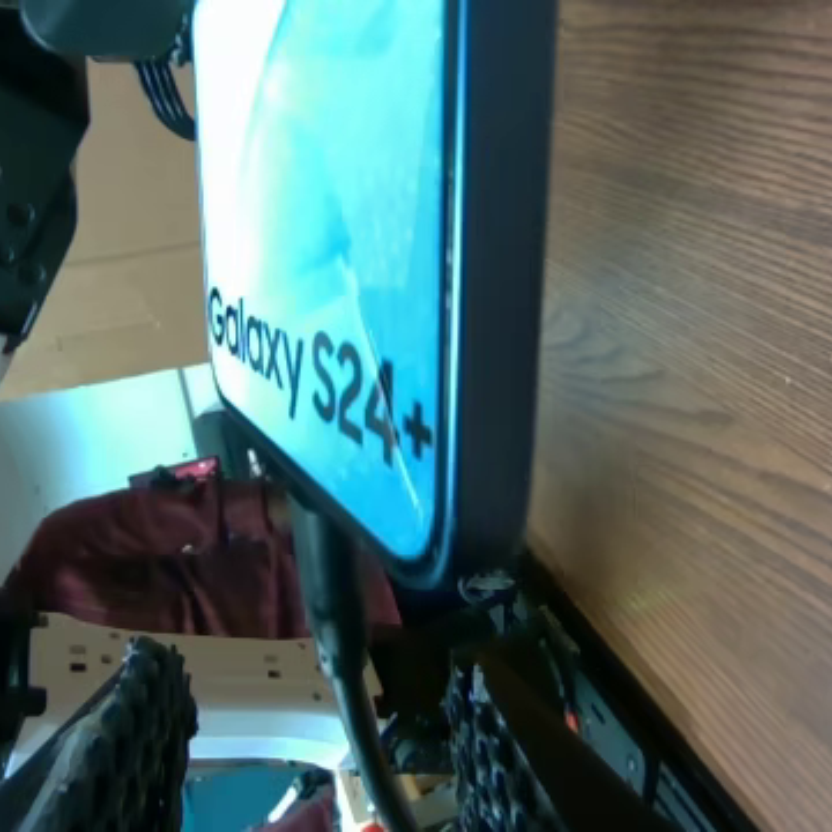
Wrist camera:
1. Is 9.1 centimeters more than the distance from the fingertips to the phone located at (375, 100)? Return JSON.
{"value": true}
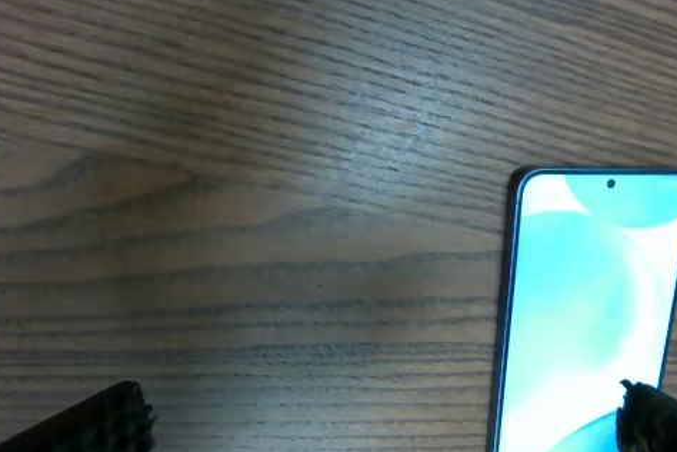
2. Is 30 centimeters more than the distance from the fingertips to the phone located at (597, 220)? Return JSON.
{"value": true}
